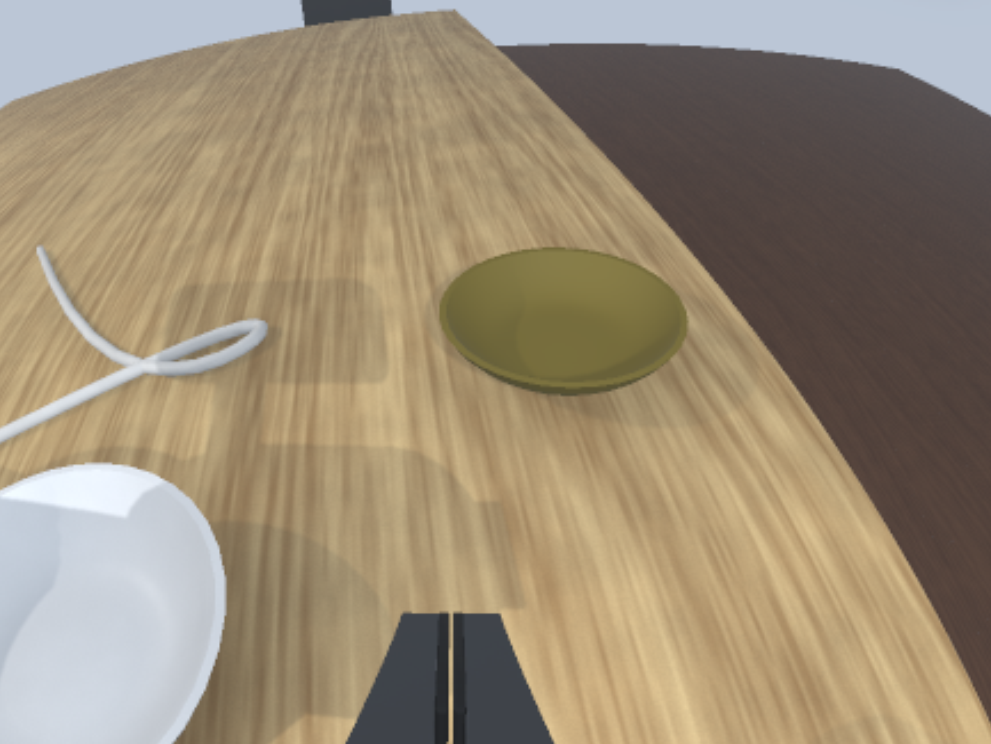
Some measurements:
Which direction, up or down in its own view, must the hand go to point right at the bowl at (564, 319)? up
Lateral offset, tool tip to the bowl at (564, 319)? 5.0 cm right
The bowl at (564, 319) is how far from the camera? 28.5 cm
Is the spot at (390, 600) on the gripper's line, within 1 cm? no
For the fingers to point straight at the bowl at (49, 637), how much horizontal and vertical travel is needed? 13.1 cm left / 4.4 cm down
In which direction and by how much should the end effector translate sideways to align with the spot at (94, 555)? 12.2 cm left
